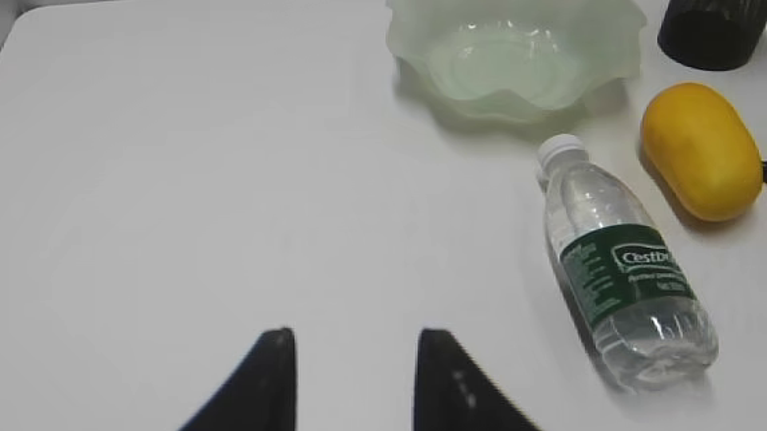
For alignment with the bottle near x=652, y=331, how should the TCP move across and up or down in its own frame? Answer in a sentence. The sideways and vertical offset from the gripper's axis to the bottle near x=652, y=331 is 162 mm to the right and 114 mm down.
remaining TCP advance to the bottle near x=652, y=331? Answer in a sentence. In the gripper's forward direction, the gap from the tips to the bottle measures 205 mm.
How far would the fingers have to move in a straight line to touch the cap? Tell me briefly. Straight-line range from the fingertips to the cap: 383 mm.
